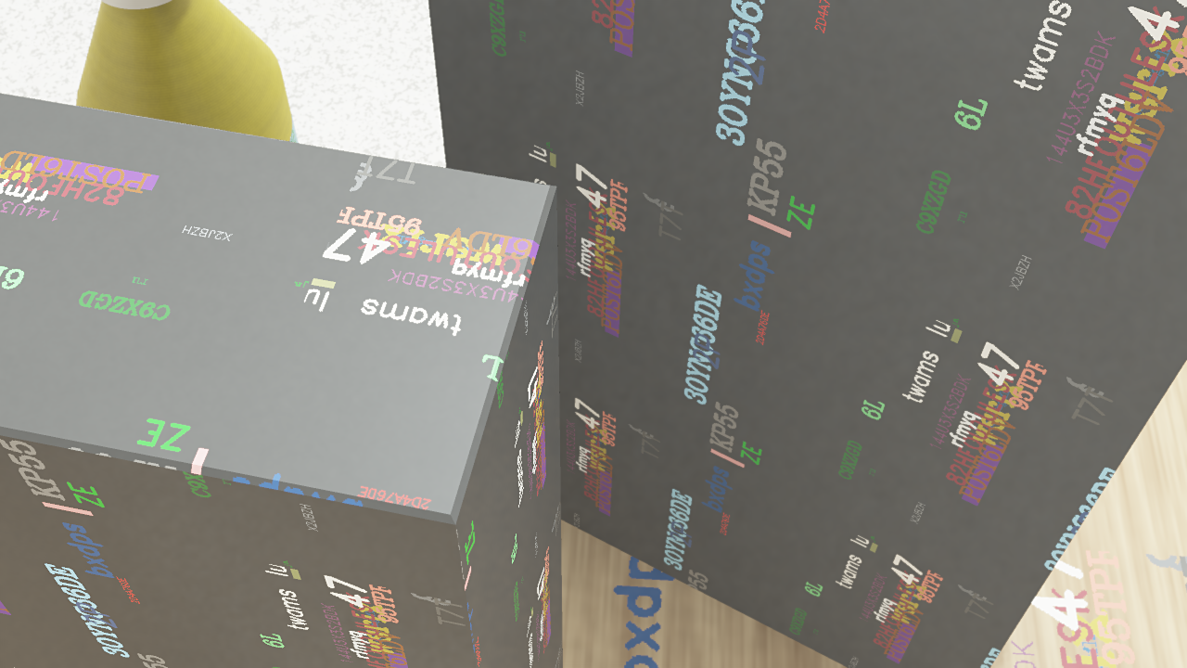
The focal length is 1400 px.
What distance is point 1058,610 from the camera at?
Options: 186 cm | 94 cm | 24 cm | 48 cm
48 cm
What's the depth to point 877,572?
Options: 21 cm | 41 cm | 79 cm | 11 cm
41 cm
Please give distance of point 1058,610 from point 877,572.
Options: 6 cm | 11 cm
11 cm
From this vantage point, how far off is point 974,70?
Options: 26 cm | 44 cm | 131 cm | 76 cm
26 cm
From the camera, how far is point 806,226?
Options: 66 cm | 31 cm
31 cm
